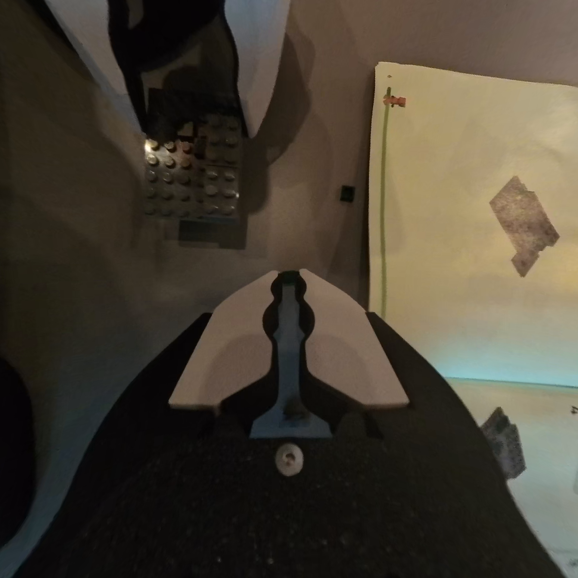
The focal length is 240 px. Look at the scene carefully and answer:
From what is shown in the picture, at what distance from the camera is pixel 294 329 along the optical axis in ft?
0.484

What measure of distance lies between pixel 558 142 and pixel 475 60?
72 millimetres

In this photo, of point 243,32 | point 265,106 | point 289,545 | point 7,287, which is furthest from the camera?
point 7,287

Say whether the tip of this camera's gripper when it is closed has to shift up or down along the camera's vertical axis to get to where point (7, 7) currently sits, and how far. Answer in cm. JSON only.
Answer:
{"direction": "up", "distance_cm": 15.6}

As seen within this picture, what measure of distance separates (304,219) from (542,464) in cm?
20.9

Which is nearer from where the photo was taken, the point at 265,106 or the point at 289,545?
the point at 289,545

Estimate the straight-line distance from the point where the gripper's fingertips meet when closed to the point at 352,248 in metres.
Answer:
0.043

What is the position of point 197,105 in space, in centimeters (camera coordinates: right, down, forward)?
(-4.6, -9.2, 12.2)

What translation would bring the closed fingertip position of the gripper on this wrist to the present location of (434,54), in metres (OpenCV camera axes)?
(0.091, -0.138, 0.008)

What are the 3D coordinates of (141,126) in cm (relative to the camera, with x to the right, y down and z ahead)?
(-7.1, -7.8, 11.7)

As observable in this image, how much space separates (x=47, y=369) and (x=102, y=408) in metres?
0.039

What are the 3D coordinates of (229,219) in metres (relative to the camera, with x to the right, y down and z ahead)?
(-0.029, -0.034, 0.117)

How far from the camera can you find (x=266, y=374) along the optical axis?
0.233ft

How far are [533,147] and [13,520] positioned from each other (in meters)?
0.368

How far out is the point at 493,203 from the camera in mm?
142

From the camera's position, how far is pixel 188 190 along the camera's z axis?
0.404ft

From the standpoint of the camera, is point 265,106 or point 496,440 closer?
point 265,106

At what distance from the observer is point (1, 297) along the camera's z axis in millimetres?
140

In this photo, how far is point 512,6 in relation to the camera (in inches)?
6.05

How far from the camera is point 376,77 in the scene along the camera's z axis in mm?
147

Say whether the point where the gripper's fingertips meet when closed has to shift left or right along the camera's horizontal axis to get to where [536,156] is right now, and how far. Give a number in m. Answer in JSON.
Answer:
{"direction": "right", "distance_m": 0.151}

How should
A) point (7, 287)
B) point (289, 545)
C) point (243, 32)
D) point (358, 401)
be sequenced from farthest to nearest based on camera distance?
point (7, 287), point (243, 32), point (358, 401), point (289, 545)

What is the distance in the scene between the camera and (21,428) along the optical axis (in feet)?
0.442

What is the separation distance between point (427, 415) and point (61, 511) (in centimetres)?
8.1

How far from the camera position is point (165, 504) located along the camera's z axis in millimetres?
43

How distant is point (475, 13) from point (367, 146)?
10.9cm

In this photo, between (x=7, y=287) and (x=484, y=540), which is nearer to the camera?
(x=484, y=540)
